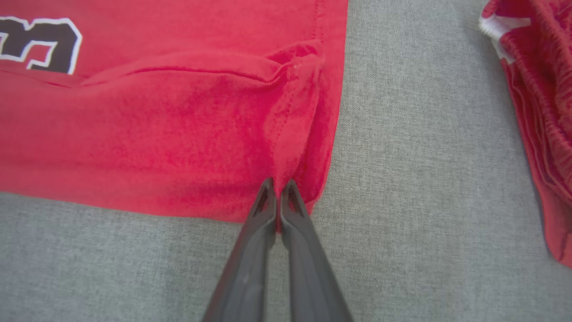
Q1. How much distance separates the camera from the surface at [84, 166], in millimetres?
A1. The surface at [84, 166] sits 101 millimetres from the camera.

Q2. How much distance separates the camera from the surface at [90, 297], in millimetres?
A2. The surface at [90, 297] sits 95 millimetres from the camera.

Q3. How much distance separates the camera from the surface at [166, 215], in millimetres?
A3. The surface at [166, 215] sits 101 millimetres from the camera.

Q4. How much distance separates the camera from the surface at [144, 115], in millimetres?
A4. The surface at [144, 115] sits 104 millimetres from the camera.

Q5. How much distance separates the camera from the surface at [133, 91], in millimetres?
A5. The surface at [133, 91] sits 101 millimetres from the camera.

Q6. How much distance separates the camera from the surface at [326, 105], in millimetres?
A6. The surface at [326, 105] sits 110 millimetres from the camera.

